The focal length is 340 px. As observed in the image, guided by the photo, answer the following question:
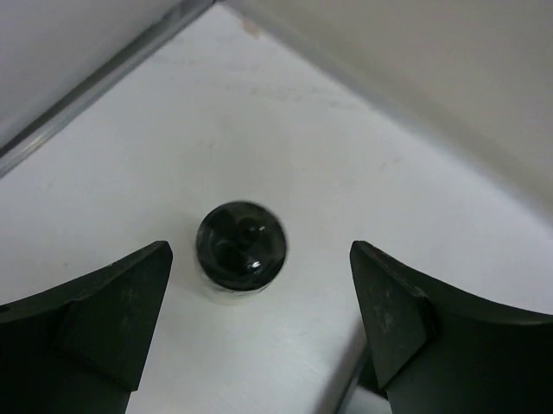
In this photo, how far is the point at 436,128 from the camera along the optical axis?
1.422ft

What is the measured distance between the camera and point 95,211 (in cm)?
31.6

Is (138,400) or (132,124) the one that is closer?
(138,400)

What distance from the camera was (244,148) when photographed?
0.36m

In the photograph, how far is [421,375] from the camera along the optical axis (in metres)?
0.08

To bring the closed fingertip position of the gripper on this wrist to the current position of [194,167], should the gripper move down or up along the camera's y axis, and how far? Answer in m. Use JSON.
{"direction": "up", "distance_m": 0.062}

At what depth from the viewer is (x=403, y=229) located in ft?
1.21

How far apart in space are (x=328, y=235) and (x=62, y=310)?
0.970 ft

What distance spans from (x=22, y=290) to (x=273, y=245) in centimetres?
22.7

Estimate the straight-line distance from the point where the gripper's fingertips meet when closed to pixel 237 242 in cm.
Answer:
6.8

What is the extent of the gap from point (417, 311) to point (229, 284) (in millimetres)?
144

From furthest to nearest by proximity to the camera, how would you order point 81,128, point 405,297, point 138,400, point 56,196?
point 81,128, point 56,196, point 138,400, point 405,297

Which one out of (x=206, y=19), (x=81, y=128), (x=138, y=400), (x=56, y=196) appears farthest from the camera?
(x=206, y=19)

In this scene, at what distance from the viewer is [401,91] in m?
0.43

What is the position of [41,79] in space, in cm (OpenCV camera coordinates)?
(-24.5, -14.1, 35.6)

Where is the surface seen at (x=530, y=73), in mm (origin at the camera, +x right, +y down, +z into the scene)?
(253, -135, 325)

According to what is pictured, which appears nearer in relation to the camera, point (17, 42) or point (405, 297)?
point (405, 297)

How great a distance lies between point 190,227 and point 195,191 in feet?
0.12

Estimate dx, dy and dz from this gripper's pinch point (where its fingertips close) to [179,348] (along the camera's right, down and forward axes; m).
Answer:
(-0.074, 0.102, 0.142)

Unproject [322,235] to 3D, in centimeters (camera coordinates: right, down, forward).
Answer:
(5.4, 2.5, 34.9)

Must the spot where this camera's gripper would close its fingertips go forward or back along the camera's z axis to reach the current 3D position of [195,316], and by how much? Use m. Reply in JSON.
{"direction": "forward", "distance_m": 0.153}

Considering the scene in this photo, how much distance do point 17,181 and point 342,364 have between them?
349mm

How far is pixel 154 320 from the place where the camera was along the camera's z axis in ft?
0.43

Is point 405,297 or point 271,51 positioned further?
point 271,51

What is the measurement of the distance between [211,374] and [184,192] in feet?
0.56

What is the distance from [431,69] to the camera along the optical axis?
382 millimetres

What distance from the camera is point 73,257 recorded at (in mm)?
299
